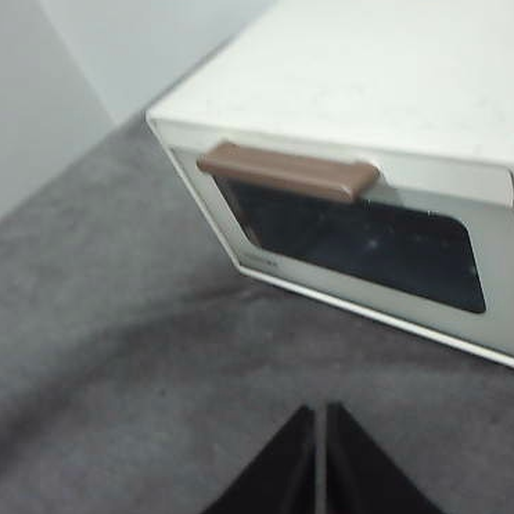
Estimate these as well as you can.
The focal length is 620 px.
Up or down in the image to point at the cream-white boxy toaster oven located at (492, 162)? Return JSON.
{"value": "up"}
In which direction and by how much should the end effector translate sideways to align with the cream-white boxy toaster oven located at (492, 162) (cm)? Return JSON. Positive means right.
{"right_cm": 8.3}
